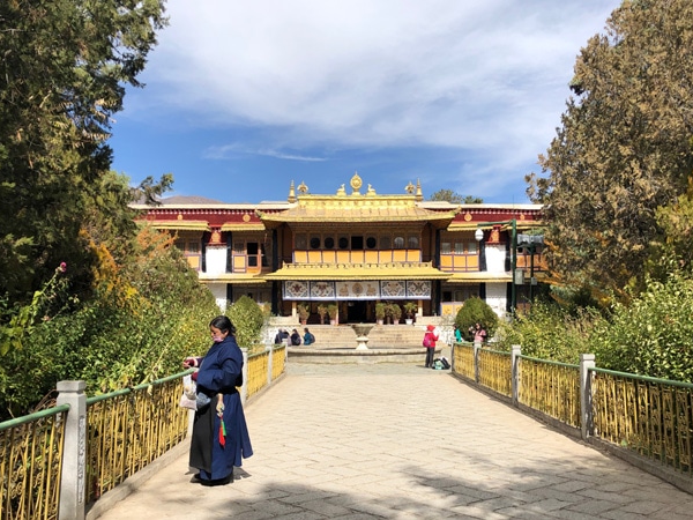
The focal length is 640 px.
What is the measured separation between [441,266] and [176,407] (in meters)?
30.3

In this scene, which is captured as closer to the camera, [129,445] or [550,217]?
[129,445]

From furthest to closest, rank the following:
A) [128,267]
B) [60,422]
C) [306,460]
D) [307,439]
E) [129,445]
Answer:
[128,267], [307,439], [306,460], [129,445], [60,422]

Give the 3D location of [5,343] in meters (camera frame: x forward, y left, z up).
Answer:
(5.14, 2.73, -0.67)

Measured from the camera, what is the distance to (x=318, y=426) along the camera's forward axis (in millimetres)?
9034

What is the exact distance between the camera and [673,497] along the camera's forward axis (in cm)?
519

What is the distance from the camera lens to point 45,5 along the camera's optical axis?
7922 mm

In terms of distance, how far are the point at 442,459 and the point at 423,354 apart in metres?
16.6

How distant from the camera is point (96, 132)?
15.3 meters

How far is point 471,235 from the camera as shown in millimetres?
36293

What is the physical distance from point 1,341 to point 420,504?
3722mm

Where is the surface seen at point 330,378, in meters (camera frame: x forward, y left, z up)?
(17.21, 0.42, -3.18)

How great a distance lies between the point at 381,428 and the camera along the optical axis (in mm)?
8833

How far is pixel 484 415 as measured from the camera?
33.1 feet

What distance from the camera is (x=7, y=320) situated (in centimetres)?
744

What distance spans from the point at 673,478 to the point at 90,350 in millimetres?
5643

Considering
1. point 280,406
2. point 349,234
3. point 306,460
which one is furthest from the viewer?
point 349,234

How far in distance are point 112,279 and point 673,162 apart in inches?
531

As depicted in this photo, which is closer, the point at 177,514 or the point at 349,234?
the point at 177,514

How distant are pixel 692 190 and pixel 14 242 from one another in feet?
42.3

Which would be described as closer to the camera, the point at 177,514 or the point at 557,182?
the point at 177,514

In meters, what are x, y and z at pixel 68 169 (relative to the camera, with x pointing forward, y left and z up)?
(11.19, 4.84, 1.58)

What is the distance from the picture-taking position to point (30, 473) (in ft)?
12.6
